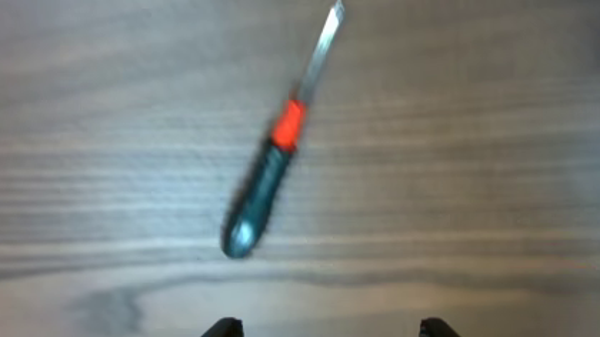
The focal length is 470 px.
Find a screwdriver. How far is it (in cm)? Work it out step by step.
Position in the image: (246, 222)
Endpoints: (233, 257), (334, 3)
Size in the image = sqrt((334 - 233)^2 + (257 - 3)^2) = 273 px
Real size ≈ 14.1 cm
Distance from the camera = focal length * real size / size in the image = 470 * 14.1 / 273 = 24.3 cm
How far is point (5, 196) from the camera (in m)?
0.257
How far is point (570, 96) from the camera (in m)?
0.232
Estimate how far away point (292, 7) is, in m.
0.208
